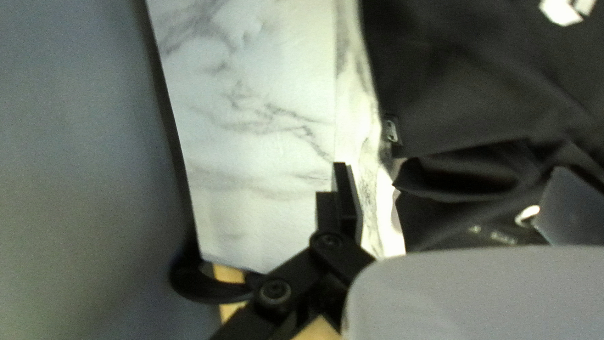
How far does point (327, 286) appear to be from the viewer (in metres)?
0.100

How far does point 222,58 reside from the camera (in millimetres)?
279

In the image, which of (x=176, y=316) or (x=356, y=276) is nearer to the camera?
(x=356, y=276)

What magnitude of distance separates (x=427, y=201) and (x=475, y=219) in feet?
0.120

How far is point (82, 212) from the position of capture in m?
0.282

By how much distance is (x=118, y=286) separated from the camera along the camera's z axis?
1.097ft

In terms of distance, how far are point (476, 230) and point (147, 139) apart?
0.310m

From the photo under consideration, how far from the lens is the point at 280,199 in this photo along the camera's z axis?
33.3cm

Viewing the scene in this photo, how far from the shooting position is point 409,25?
0.717 ft

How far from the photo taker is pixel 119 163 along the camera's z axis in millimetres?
310

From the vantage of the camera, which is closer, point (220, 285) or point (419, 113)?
point (419, 113)

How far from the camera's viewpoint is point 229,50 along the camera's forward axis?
0.274 m

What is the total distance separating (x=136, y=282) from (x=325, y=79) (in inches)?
11.18

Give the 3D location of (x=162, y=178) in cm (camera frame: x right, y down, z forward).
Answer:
(-15.1, 0.0, 36.4)

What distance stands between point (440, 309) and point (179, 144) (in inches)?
12.45

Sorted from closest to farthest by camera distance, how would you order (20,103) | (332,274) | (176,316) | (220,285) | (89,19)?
(332,274) → (20,103) → (89,19) → (220,285) → (176,316)

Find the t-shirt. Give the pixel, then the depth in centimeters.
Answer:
(453,82), 22.4 centimeters

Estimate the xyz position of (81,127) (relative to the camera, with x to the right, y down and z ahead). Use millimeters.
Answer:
(-176, -40, 268)
